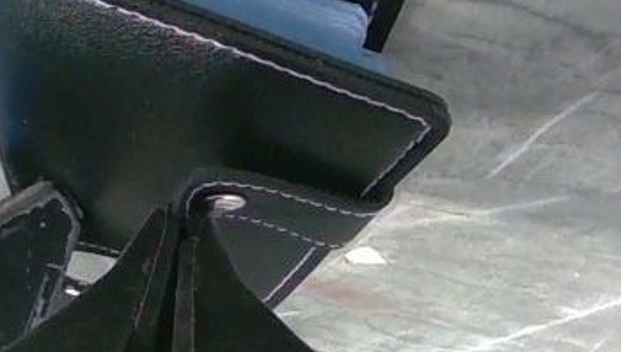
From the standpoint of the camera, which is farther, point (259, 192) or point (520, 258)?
point (520, 258)

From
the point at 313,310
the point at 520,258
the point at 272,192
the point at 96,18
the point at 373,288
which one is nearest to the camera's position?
the point at 96,18

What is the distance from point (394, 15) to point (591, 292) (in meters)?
0.095

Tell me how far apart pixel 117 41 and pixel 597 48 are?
7.4 cm

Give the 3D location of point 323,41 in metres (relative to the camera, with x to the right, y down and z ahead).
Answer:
(0.002, -0.021, 0.123)

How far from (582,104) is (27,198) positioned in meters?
0.120

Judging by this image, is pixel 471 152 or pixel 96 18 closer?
pixel 96 18

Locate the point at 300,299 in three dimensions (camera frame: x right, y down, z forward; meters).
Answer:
(-0.004, 0.035, 0.228)

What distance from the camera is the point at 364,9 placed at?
0.122m

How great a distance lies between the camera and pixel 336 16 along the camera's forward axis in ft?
0.399

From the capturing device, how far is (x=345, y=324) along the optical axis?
0.770 ft

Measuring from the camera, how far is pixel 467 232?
0.577 feet

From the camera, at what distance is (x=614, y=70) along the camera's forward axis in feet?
0.413

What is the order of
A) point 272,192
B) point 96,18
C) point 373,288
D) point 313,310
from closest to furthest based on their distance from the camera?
1. point 96,18
2. point 272,192
3. point 373,288
4. point 313,310

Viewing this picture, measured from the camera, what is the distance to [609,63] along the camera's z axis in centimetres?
12.5

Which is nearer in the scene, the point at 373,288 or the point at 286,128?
the point at 286,128

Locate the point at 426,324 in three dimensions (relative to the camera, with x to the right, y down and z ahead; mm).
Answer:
(31, 40, 220)

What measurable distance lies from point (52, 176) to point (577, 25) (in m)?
0.115

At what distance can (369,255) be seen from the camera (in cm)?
19.5

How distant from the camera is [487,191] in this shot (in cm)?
16.1

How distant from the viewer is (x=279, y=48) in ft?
0.383

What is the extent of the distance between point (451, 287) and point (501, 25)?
0.091m
